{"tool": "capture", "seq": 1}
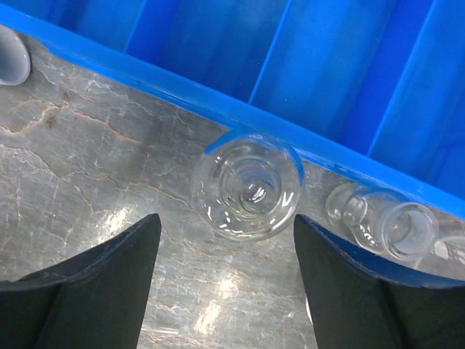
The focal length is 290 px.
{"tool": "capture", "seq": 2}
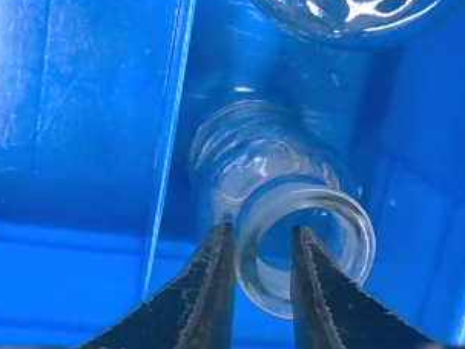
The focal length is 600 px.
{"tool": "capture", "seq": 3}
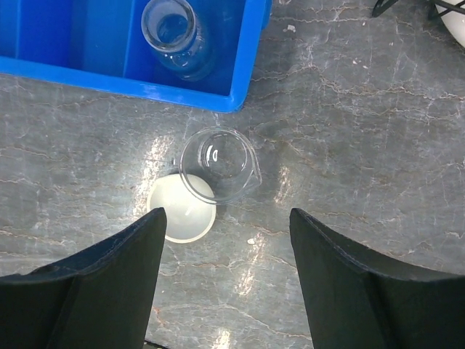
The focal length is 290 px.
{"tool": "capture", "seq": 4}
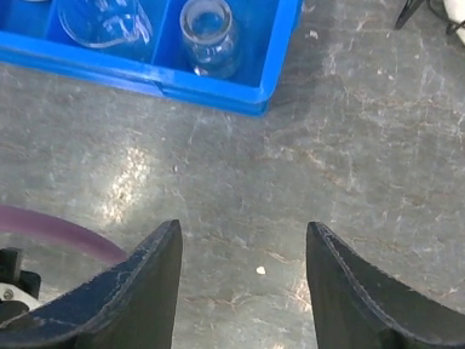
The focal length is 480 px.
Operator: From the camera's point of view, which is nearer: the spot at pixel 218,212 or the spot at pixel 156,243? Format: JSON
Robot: {"estimate": "spot at pixel 156,243"}
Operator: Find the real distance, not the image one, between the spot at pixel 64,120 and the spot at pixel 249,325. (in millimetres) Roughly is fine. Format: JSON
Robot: {"estimate_mm": 231}
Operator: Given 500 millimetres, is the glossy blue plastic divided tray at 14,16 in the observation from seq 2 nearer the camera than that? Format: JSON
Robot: {"estimate": true}
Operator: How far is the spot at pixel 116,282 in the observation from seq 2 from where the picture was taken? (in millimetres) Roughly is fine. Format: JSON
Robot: {"estimate_mm": 195}
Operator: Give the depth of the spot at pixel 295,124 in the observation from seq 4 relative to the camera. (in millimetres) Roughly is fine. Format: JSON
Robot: {"estimate_mm": 396}
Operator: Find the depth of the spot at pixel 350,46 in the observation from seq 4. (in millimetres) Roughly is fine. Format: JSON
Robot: {"estimate_mm": 397}
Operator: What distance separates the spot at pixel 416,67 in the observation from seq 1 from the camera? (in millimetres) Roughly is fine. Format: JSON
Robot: {"estimate_mm": 234}
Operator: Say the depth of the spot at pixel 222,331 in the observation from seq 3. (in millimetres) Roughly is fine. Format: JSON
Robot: {"estimate_mm": 303}
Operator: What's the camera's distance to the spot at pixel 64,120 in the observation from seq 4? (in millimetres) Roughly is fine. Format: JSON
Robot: {"estimate_mm": 408}
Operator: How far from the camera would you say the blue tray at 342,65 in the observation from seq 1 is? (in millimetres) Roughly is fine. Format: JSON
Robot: {"estimate_mm": 231}
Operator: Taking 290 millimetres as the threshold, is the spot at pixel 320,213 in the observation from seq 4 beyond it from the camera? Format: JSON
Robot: {"estimate": true}
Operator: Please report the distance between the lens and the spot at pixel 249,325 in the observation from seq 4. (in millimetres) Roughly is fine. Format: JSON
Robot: {"estimate_mm": 388}
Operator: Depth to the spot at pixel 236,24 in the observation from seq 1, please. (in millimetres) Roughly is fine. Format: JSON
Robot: {"estimate_mm": 226}
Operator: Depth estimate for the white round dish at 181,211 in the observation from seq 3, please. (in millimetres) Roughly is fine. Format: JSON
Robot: {"estimate_mm": 268}
